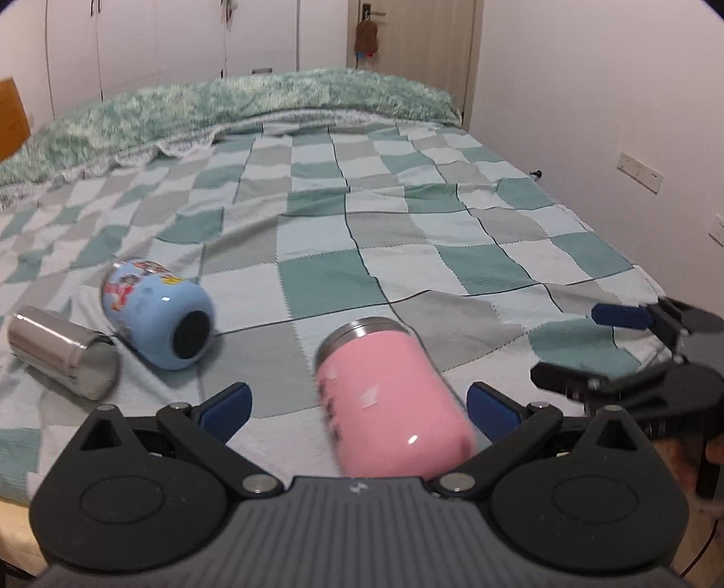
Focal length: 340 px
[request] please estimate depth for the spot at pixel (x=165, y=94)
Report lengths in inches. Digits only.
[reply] 32.8
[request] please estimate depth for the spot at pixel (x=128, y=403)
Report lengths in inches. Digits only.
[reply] 9.5
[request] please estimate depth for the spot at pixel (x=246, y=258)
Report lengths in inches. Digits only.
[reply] 16.1
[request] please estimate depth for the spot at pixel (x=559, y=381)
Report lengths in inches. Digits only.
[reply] 6.6
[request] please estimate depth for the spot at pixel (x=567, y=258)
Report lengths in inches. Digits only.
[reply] 16.6
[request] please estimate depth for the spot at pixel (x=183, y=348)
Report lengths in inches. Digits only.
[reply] 10.3
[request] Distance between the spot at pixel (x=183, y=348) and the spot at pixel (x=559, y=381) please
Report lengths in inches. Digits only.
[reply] 11.1
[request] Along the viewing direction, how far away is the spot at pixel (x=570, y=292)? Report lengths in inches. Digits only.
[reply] 14.3
